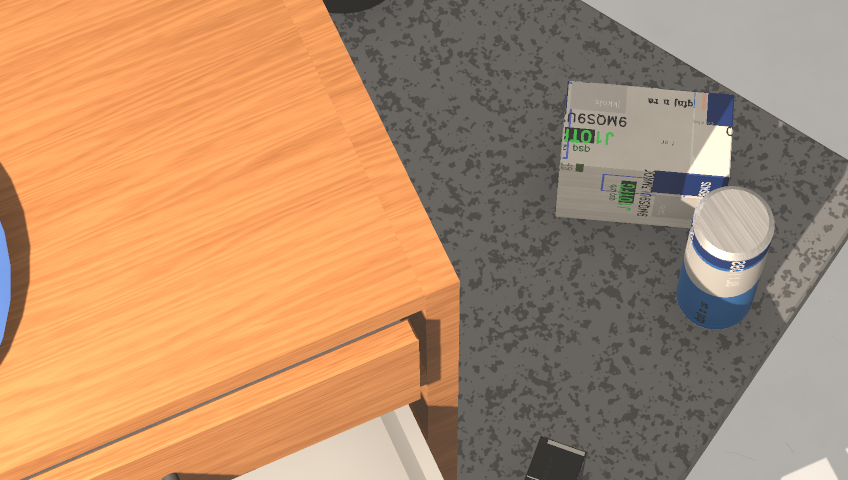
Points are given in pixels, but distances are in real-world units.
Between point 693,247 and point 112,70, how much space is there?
551 mm

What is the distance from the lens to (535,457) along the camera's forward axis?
5.286 feet

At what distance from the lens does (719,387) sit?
1.724 meters

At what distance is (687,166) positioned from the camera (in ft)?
5.535

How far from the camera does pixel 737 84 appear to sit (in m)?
2.529

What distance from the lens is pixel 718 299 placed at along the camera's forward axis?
168.3 cm

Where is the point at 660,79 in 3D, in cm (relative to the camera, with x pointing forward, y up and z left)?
(181.5, 11.6, -17.1)

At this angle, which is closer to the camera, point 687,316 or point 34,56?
point 34,56

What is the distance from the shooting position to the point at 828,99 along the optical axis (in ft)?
8.272

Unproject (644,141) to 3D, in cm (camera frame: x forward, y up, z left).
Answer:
(169.4, 6.6, -14.9)

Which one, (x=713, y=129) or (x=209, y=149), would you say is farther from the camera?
(x=713, y=129)

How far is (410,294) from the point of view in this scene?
116.1 cm

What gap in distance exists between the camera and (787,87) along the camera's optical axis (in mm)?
2527

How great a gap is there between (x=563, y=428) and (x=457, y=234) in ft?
0.526

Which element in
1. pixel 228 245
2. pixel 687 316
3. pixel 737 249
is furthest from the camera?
pixel 687 316

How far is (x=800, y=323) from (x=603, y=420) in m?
0.755

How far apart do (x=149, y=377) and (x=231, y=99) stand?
0.473 feet

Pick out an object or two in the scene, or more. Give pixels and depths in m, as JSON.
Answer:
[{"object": "can", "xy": [724, 257], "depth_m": 1.619}]
